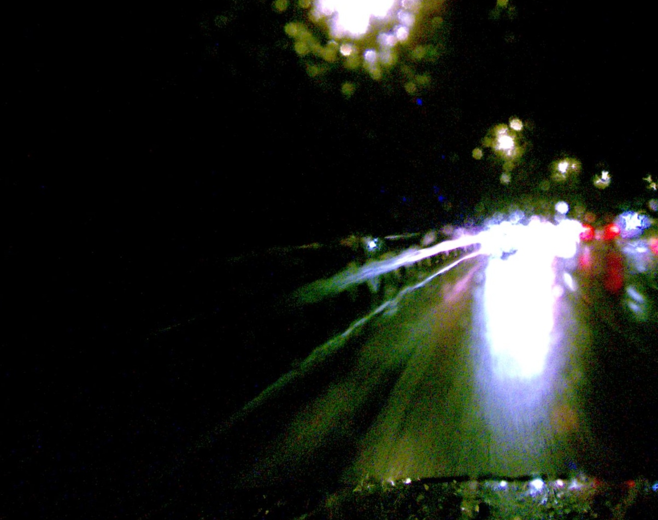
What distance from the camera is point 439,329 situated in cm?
780

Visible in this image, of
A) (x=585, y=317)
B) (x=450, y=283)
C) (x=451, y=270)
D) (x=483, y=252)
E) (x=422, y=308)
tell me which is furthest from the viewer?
(x=483, y=252)

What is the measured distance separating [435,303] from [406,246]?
14476 mm

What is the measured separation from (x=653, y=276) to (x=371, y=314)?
19.1ft

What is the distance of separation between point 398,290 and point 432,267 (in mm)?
5350

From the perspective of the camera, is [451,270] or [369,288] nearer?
[369,288]

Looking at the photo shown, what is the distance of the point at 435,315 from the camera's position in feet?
29.4

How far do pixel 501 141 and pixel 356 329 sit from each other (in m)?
37.8

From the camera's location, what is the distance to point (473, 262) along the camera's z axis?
746 inches

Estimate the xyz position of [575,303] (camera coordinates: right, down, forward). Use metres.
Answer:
(4.69, 0.91, 8.98)

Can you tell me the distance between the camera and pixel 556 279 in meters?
12.8

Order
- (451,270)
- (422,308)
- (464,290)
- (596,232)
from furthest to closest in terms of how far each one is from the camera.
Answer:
1. (596,232)
2. (451,270)
3. (464,290)
4. (422,308)

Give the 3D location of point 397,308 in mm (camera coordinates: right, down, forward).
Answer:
(1324, 968, 10025)

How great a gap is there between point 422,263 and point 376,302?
7402 millimetres

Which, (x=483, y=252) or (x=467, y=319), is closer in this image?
(x=467, y=319)

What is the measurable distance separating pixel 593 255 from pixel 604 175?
364cm

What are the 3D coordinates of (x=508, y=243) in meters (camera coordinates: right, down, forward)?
(7.81, -0.70, 21.23)

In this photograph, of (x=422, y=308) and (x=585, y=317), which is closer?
(x=585, y=317)

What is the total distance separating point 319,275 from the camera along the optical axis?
1582cm

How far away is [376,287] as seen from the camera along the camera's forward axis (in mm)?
12581

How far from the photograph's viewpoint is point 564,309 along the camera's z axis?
8504 mm

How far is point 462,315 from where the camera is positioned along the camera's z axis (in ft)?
29.2

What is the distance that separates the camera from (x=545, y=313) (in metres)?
8.45
